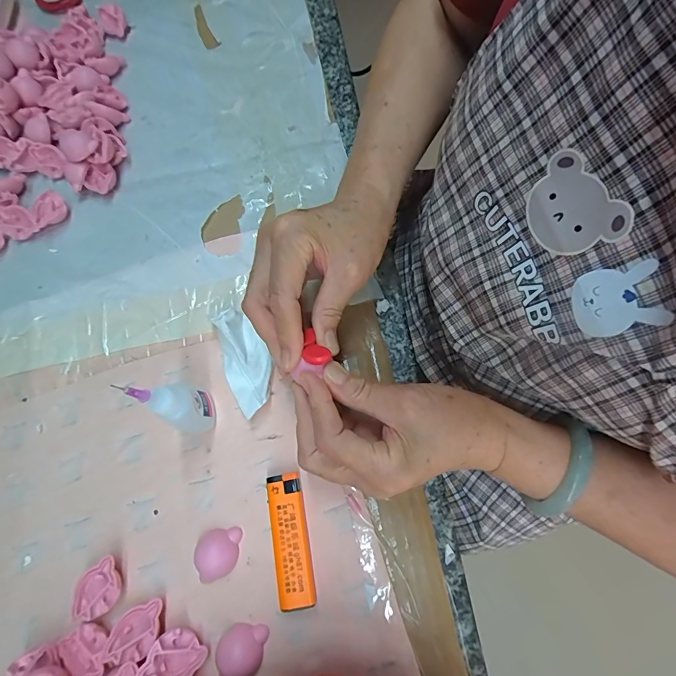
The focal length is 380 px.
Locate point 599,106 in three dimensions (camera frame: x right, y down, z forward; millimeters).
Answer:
(118, -104, 171)

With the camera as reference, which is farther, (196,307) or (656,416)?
(196,307)

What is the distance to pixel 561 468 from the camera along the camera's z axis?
0.23m

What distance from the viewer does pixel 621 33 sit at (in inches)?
6.33

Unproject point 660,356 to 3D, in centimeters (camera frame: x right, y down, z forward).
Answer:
(14.2, 0.8, 16.8)

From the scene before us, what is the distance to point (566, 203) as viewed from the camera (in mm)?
193

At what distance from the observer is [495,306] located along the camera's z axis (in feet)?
0.74

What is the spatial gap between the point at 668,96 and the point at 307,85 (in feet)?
1.08

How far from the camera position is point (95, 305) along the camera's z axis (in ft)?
1.05

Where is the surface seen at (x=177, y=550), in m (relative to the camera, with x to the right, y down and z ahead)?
(-0.110, 0.146, 0.262)

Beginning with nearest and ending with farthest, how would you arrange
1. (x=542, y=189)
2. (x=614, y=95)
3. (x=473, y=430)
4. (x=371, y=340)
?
(x=614, y=95) → (x=542, y=189) → (x=473, y=430) → (x=371, y=340)

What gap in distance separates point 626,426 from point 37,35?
62.7 cm

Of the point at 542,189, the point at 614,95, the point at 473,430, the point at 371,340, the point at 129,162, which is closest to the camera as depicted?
the point at 614,95

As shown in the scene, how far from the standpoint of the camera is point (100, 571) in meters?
0.25

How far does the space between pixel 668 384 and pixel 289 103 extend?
1.256ft

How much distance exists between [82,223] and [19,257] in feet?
0.20

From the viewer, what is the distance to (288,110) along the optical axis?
37.5 centimetres

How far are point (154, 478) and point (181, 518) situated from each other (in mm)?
35

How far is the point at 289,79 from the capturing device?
0.39 metres

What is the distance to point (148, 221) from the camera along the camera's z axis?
340mm

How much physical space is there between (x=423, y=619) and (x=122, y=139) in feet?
1.56

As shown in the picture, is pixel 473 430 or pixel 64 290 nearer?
pixel 473 430
